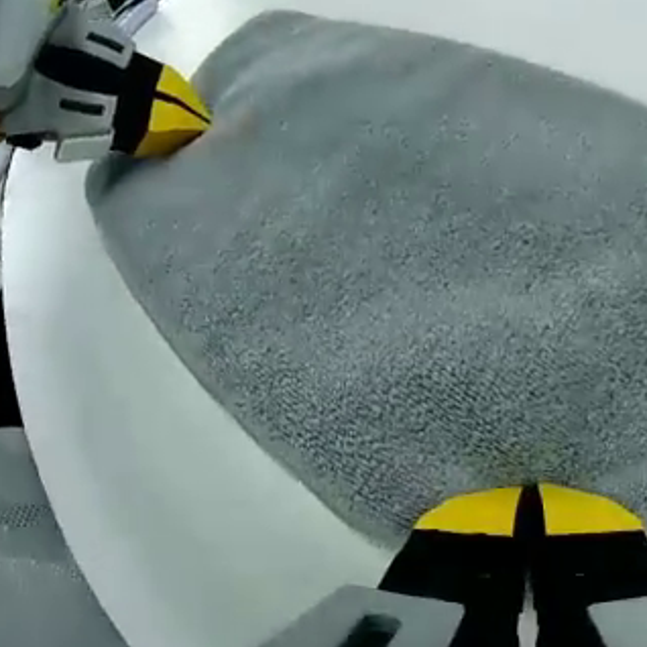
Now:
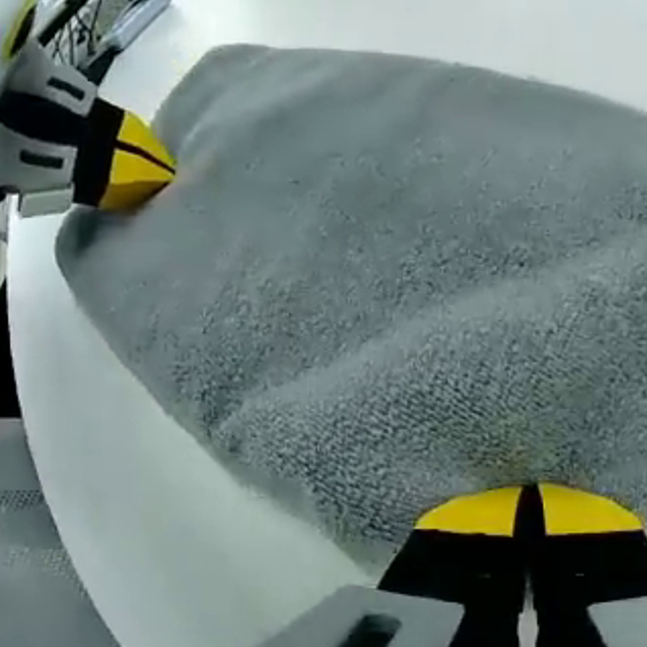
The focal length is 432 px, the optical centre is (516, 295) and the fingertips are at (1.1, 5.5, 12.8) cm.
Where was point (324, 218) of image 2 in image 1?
[346, 180]
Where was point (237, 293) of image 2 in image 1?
[251, 239]
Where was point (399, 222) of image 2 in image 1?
[416, 191]
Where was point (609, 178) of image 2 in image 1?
[623, 173]
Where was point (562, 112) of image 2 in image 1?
[586, 107]
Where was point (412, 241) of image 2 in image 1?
[424, 208]
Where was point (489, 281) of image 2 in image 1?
[492, 256]
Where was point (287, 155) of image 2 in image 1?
[320, 118]
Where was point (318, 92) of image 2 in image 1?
[355, 64]
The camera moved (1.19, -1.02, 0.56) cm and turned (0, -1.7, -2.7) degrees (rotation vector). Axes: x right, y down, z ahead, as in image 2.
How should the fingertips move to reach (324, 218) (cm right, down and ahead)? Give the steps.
Same point in image 1: (346, 180)
Lens distortion: too large to triangulate
Depth by eye ≈ 15.0 cm
Right of the camera ≈ -7.3 cm
Down from the camera ≈ -2.9 cm
From the fingertips = (right, down, depth) - fingertips = (-7.3, -2.9, 15.0) - (1.1, 5.5, 12.8) = (-8.4, -8.4, 2.2) cm
Would closing now pinch that exact spot? no
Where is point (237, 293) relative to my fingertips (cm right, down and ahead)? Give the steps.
Same point in image 1: (251, 239)
Lens distortion: too large to triangulate
Depth by eye ≈ 13.6 cm
Right of the camera ≈ -10.4 cm
Down from the camera ≈ -0.1 cm
From the fingertips = (right, down, depth) - fingertips = (-10.4, -0.1, 13.6) - (1.1, 5.5, 12.8) = (-11.5, -5.6, 0.8) cm
Would closing now pinch that exact spot? no
